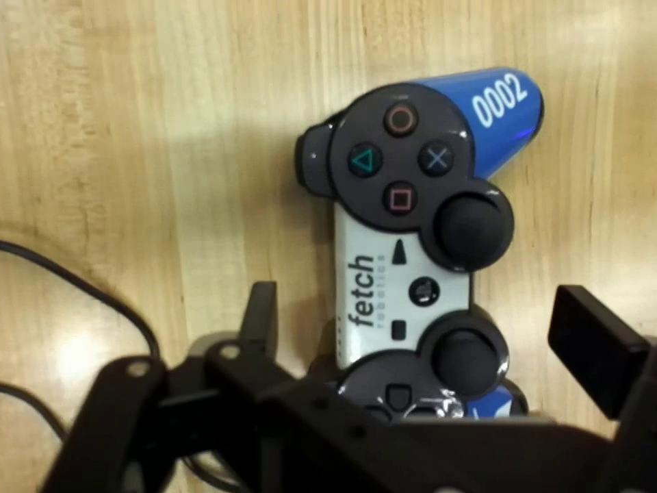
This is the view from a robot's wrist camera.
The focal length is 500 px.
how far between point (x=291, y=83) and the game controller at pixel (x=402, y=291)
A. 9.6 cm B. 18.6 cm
A
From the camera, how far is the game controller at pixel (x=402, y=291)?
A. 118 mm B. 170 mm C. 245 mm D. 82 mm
B
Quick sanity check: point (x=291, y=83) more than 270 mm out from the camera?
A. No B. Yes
A
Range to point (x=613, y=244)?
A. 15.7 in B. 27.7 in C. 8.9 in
C
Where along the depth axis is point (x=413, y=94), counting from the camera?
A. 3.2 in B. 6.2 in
B
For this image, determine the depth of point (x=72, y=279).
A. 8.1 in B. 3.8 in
A
